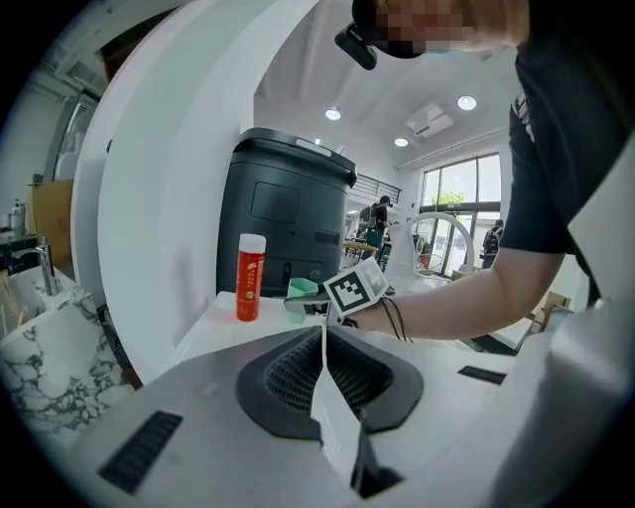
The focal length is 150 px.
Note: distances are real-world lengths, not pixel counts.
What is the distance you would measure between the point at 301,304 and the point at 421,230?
268.17 inches

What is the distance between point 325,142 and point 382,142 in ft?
8.102

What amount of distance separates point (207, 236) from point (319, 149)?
0.437 metres

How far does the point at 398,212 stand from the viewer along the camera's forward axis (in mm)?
6380

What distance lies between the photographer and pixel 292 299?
0.996ft

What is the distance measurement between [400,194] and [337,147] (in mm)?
3579

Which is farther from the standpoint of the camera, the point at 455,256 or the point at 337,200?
the point at 455,256

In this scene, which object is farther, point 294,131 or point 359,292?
point 294,131

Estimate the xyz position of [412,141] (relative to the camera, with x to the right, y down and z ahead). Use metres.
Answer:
(3.599, -4.369, 4.494)

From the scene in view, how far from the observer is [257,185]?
452mm

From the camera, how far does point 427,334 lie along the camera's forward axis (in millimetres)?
207

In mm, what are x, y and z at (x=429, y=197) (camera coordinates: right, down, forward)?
(4478, -2272, 5158)

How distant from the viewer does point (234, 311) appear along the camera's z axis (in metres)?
0.343

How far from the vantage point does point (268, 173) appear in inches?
17.95

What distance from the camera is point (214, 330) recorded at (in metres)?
0.257

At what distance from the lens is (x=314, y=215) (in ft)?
1.817

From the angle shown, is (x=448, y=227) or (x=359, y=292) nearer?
(x=359, y=292)

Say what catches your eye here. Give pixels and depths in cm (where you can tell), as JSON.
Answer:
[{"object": "cup", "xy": [300, 289]}, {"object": "white cap", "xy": [253, 244], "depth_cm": 30.5}, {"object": "black bin", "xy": [283, 223], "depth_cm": 51.1}]
